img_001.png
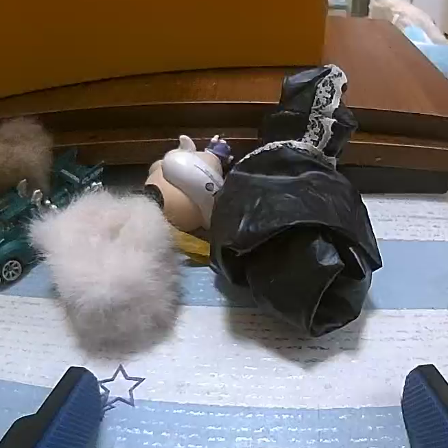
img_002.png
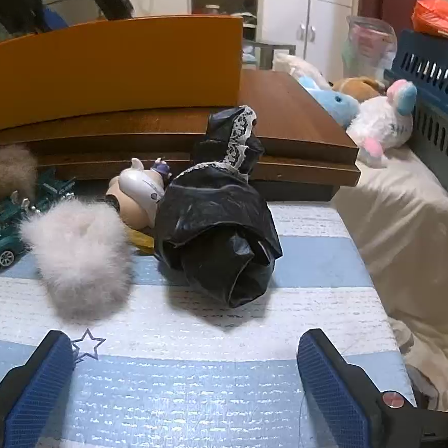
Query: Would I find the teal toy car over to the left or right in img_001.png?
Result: left
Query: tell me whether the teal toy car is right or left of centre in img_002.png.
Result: left
